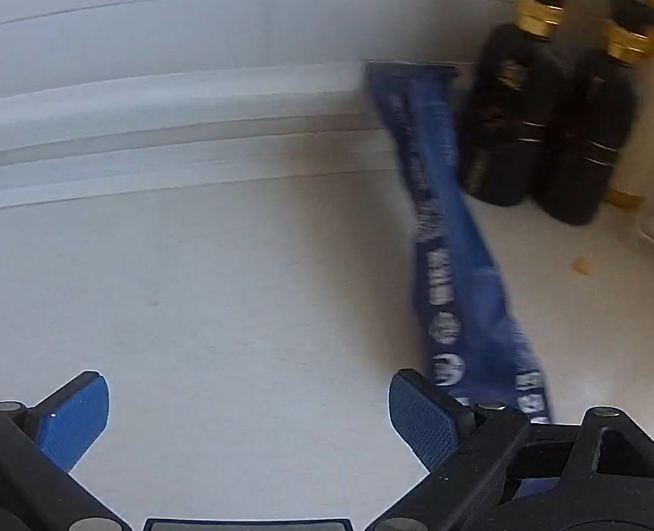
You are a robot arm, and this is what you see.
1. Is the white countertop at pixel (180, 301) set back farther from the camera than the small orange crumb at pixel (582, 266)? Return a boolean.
False
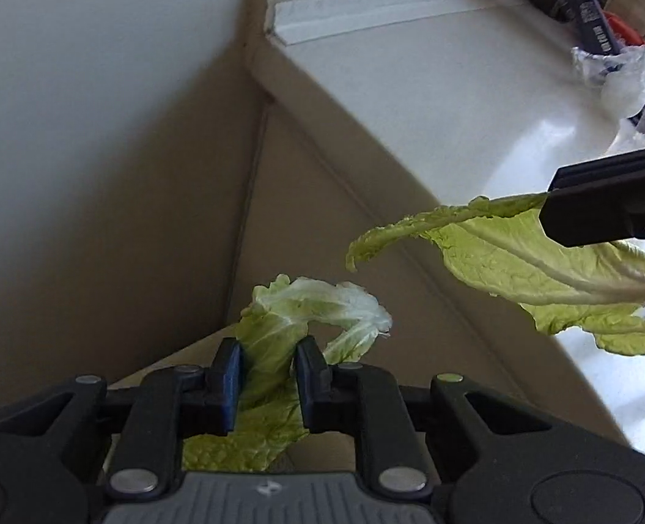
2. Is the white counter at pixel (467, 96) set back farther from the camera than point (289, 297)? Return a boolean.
True
